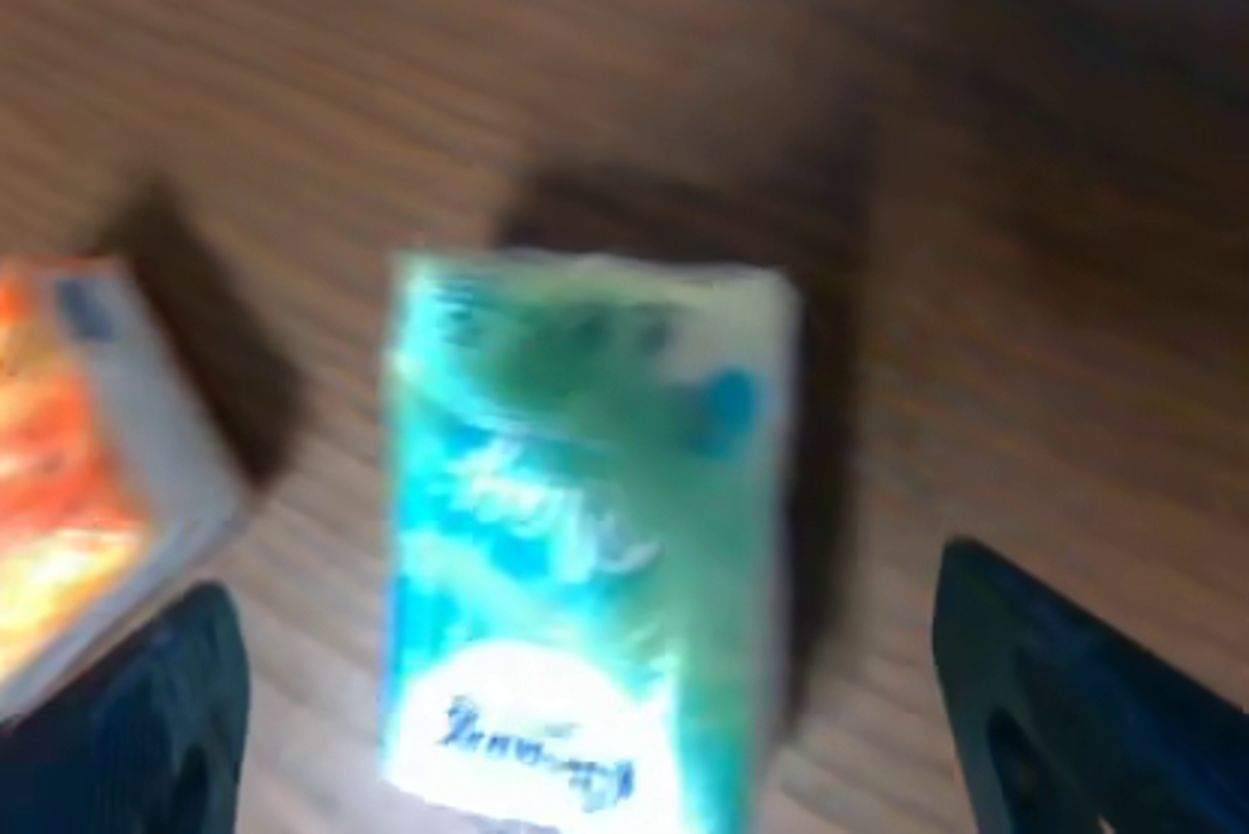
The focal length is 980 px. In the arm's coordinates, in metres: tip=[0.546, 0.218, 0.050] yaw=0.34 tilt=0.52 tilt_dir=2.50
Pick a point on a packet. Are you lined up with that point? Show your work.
Packet: pixel (585, 368)
Spot straight below the gripper: (611, 586)
Error right in the image ≈ -0.005 m
Error up in the image ≈ 0.025 m
Image right, in the arm's axes = (cos(yaw), sin(yaw)) = (cos(0.34), sin(0.34)) = (0.943, 0.333)
Image up, in the arm's axes = (-sin(yaw), cos(yaw)) = (-0.333, 0.943)
Move = error right × image right + error up × image up = -0.005 × (0.943, 0.333) + 0.025 × (-0.333, 0.943) = (-0.013, 0.022) m
Goal = tip + move = (0.546, 0.218) + (-0.013, 0.022) = (0.533, 0.240) m
Length of the move = √((-0.013)² + 0.022²) = 0.026 m
Lined up (within 0.02 m)? 0.026 ≥ 0.02, so no
